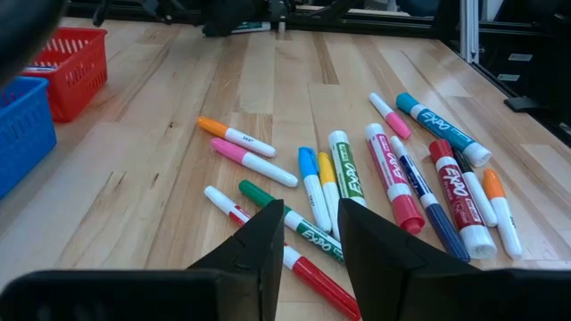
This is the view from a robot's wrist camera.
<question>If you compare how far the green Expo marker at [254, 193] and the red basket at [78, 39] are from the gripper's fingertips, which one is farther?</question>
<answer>red basket</answer>
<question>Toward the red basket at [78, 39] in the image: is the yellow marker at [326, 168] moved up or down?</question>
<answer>up</answer>
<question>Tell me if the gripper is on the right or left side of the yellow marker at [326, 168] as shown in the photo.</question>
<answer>left</answer>
